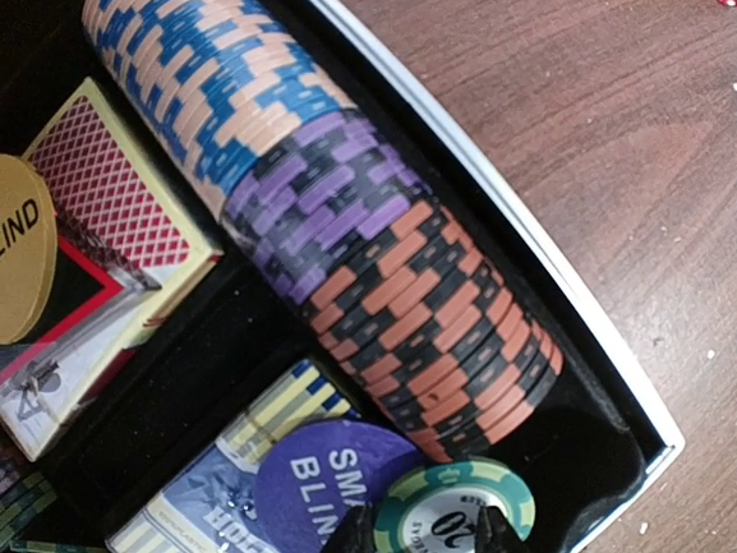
gripper to the green poker chip located at (429, 510) move?? left right up down fwd back
Answer in inches.
right by 0.0 inches, up by 0.2 inches, forward by 0.0 inches
